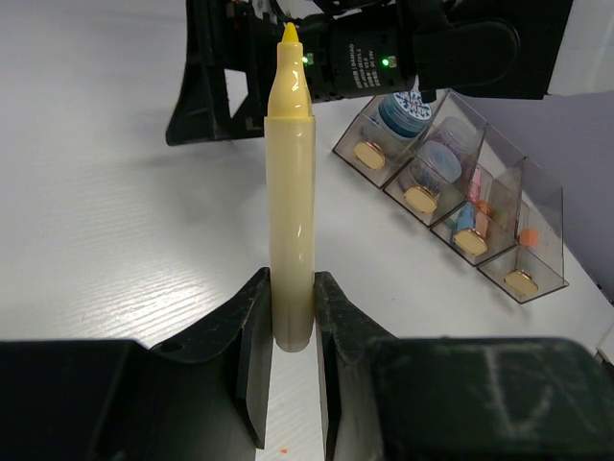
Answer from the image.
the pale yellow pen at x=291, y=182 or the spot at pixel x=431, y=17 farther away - the spot at pixel x=431, y=17
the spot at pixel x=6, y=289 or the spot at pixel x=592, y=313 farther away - the spot at pixel x=592, y=313
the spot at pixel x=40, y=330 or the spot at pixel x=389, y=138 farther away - the spot at pixel x=389, y=138
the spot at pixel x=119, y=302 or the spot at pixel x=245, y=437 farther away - the spot at pixel x=119, y=302
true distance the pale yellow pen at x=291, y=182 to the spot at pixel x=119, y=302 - 21.5 centimeters
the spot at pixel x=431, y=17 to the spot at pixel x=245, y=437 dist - 22.6 centimeters
